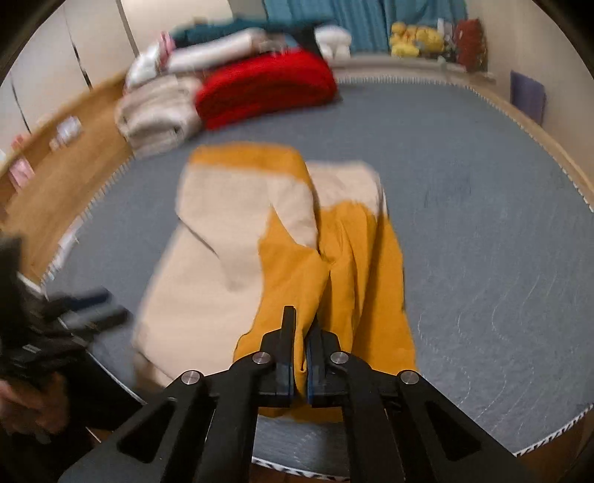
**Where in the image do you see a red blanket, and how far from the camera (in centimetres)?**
(x=266, y=87), 68.2 cm

